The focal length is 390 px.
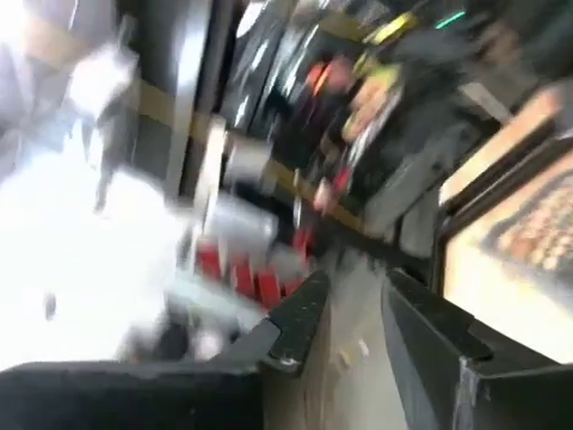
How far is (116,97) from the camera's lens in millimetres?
3110

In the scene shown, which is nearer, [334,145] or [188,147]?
[334,145]

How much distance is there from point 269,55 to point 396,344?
3290 millimetres

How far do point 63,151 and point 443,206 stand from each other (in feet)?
10.790

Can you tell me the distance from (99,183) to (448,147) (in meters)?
2.791

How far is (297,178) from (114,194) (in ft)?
5.025

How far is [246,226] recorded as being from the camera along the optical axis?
3.643m

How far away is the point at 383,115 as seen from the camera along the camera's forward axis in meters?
2.238

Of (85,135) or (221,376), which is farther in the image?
(85,135)

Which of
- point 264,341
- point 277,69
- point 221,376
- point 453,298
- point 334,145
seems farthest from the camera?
point 277,69

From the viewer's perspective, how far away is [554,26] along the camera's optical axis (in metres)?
0.401

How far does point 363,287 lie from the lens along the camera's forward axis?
136.63 inches

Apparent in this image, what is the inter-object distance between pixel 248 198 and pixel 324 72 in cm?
151.7

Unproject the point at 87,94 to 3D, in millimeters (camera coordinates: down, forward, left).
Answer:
(-924, 3076, 1526)

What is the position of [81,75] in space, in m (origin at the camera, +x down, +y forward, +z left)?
(-1.058, 3.041, 1.553)

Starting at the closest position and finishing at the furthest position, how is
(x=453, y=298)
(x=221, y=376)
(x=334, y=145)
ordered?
(x=221, y=376)
(x=453, y=298)
(x=334, y=145)

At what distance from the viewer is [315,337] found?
0.215ft

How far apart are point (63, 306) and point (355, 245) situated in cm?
236.7

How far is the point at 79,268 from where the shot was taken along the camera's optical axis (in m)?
3.168

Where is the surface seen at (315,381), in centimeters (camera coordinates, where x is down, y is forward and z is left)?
(2.8, 6.5, -0.5)

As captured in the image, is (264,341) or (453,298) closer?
(264,341)

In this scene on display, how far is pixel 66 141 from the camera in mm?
3211

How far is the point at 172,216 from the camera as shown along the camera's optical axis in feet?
11.118
